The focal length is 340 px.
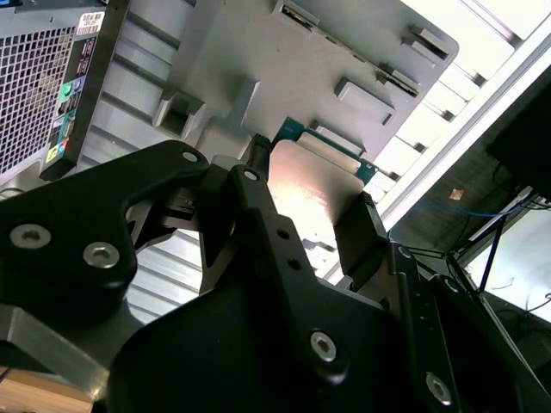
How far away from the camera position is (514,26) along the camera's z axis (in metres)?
0.291

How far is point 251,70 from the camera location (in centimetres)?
31.0

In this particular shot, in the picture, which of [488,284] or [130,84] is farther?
[488,284]

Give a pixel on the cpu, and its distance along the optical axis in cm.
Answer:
(314, 184), 14.7 cm

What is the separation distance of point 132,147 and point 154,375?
346mm

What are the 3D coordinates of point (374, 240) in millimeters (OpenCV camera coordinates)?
(37, 13, 127)

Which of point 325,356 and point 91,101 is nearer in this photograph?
point 325,356

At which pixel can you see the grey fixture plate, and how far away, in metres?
(284,60), 0.304 metres

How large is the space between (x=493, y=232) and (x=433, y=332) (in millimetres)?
1359

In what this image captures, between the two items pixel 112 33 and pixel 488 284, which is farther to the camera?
pixel 488 284

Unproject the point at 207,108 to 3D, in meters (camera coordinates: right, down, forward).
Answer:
(-0.066, -0.093, 0.330)

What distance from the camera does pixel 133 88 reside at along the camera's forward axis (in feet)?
1.074

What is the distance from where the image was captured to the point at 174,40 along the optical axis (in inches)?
11.94

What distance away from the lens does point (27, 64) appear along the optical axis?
0.705 ft

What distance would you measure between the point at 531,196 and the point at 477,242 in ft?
0.976

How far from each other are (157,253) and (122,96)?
199 millimetres

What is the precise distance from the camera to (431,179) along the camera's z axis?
0.371 metres

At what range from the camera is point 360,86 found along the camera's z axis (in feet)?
1.031

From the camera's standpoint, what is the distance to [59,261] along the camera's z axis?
6.1cm
